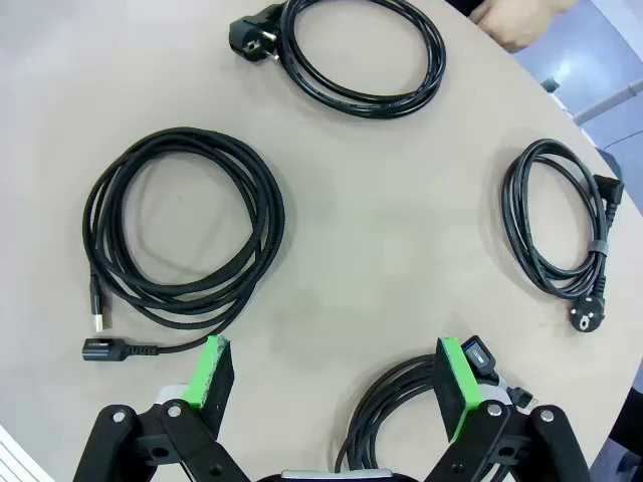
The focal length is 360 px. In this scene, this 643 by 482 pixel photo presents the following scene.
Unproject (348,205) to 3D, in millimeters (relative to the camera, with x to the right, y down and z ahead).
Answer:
(19, -32, 264)

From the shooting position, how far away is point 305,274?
25.4 centimetres

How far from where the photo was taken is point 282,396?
242mm

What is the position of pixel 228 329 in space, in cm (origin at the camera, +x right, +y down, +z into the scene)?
(-6.4, 5.6, 24.1)

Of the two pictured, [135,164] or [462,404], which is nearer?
[462,404]

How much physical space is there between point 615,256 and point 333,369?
33.3 cm

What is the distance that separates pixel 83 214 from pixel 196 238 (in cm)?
8.3

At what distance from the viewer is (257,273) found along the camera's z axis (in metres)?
0.229

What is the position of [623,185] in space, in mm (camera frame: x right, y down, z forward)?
(313, -66, 282)

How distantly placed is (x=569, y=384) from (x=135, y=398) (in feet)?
1.261

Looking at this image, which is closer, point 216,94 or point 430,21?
point 216,94

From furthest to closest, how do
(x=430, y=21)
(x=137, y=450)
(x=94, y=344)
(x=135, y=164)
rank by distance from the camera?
(x=430, y=21) > (x=135, y=164) > (x=94, y=344) > (x=137, y=450)

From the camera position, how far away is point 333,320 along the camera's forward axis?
0.832 feet

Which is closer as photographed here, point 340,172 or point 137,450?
point 137,450

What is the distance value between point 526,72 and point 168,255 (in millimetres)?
386

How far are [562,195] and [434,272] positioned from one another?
0.170 m

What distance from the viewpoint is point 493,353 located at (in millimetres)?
272

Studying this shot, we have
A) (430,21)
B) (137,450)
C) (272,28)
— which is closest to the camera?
(137,450)

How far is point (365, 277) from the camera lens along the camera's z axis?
0.855 ft

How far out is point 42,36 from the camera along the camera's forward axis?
0.235 m

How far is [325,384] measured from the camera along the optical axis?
0.811 ft

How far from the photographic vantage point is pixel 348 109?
0.265 m

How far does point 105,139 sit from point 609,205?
1.549 feet
